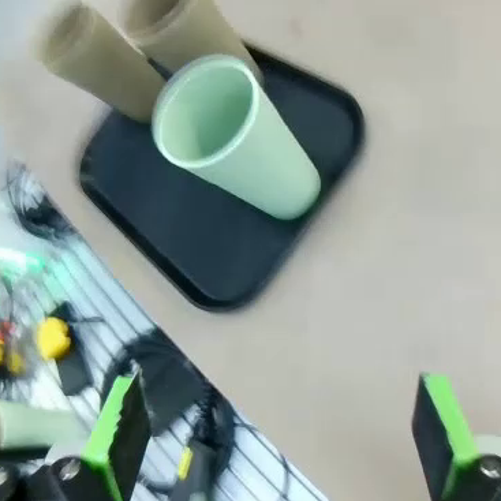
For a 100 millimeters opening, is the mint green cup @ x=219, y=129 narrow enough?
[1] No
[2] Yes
2

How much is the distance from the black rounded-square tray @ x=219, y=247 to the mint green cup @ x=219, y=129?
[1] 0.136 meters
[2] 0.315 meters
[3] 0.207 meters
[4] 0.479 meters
1

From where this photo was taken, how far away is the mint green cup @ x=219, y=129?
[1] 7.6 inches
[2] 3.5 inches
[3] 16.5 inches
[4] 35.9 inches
3

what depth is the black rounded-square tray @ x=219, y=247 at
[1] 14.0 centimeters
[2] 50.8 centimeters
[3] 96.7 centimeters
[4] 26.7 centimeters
2

